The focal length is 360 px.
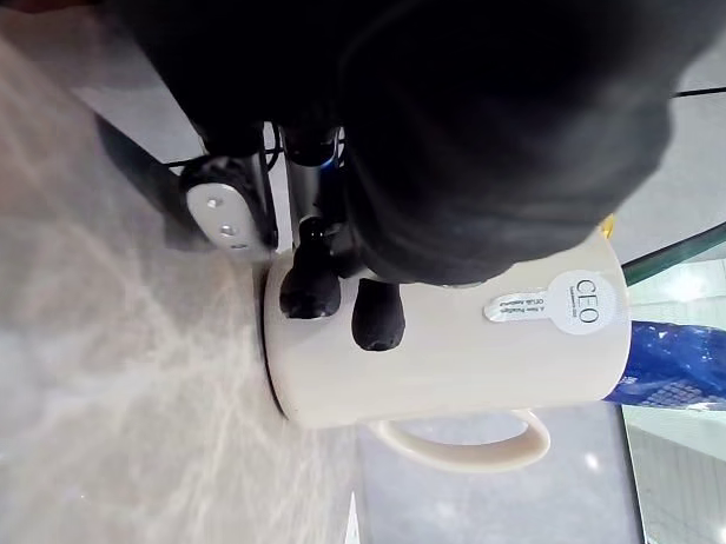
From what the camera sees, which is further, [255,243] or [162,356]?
[255,243]

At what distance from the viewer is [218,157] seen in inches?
3.09

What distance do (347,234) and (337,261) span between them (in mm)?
13

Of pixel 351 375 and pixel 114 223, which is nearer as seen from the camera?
pixel 114 223

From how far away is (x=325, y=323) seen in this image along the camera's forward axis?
0.113 metres

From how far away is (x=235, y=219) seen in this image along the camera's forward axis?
9.2cm

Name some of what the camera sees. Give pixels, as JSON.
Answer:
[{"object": "mug", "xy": [454, 363]}]

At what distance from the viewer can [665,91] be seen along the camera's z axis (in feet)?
0.146

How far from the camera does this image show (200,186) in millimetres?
78

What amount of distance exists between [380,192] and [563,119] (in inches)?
1.07

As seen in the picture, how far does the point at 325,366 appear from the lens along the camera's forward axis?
115 mm

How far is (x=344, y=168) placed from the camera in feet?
0.221

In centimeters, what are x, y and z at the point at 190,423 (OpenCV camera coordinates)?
(-3.3, 2.9, 6.7)

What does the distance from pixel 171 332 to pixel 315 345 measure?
0.054 metres

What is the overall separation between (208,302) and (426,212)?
0.054 metres

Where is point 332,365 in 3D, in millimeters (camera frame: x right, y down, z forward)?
(-10, 31, 115)

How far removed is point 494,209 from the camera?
5.3 cm

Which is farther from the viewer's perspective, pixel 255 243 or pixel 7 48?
pixel 255 243
